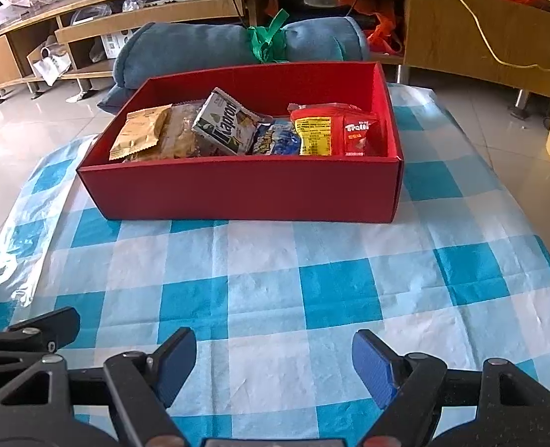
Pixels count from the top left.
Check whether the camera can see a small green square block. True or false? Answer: false
Can the camera see the red box right now? True or false? Answer: true
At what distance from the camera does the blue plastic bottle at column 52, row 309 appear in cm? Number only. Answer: no blue plastic bottle visible
